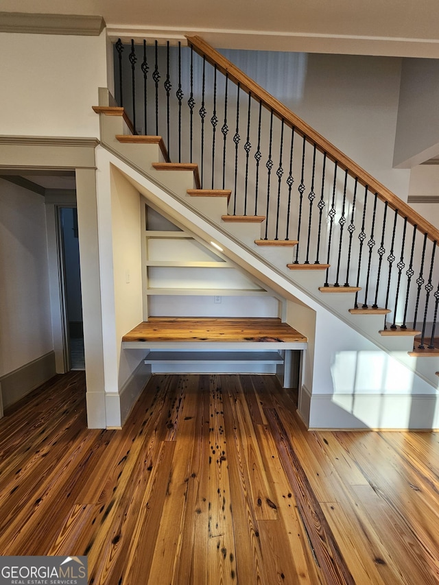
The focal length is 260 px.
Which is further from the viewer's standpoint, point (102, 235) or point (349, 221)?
point (349, 221)

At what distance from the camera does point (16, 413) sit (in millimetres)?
2344

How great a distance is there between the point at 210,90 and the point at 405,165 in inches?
97.8

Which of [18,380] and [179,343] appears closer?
[179,343]

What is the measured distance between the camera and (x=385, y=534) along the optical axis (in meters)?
1.34

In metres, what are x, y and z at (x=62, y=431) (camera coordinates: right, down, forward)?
(-1.31, 1.15, 2.13)

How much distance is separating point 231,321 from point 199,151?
80.0 inches

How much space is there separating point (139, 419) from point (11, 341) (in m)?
1.50

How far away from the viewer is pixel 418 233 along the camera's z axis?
3.31 meters

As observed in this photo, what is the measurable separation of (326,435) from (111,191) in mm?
2634

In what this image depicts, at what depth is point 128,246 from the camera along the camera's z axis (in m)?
2.43

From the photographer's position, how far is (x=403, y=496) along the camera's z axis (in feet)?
5.17

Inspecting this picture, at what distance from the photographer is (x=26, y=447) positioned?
192 cm

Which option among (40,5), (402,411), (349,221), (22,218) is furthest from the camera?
(349,221)

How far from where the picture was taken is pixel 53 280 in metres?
3.05

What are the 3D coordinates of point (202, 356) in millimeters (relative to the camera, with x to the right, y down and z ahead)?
(-194, 737, 2951)

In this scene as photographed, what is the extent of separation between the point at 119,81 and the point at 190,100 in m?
1.57

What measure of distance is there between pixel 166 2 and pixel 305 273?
2.08 metres

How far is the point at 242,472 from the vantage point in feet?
5.66

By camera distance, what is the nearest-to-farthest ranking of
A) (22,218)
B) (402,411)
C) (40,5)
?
(40,5) → (402,411) → (22,218)

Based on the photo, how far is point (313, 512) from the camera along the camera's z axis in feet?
4.75

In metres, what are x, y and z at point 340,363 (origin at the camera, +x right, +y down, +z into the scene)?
(1.03, 0.60, 2.16)

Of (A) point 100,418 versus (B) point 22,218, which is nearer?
(A) point 100,418
